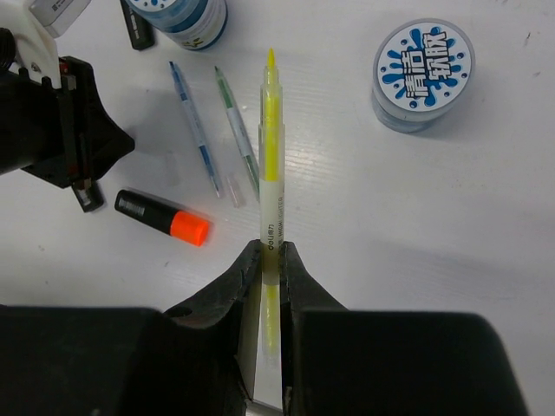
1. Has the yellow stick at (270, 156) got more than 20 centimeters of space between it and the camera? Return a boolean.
false
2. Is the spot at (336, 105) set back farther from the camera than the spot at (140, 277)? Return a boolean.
false
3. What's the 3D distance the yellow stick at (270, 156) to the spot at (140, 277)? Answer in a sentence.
Measured in 3D, the distance from the yellow stick at (270, 156) to the spot at (140, 277) is 29.2 centimeters.
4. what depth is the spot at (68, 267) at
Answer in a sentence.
From the look of it, the spot at (68, 267) is 38.2 centimeters from the camera.
